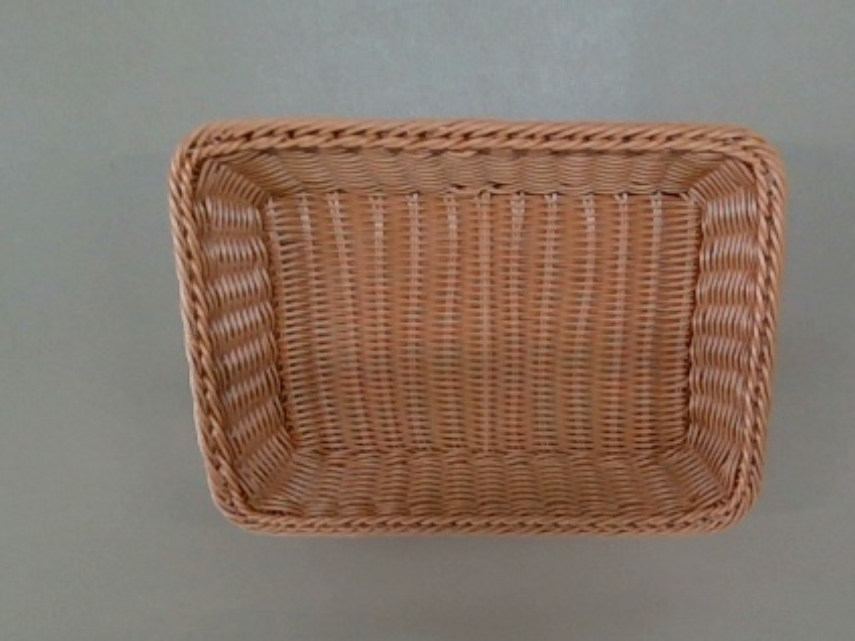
The physical width of the brown basket at pixel (478, 327) comes out to 0.24 m.
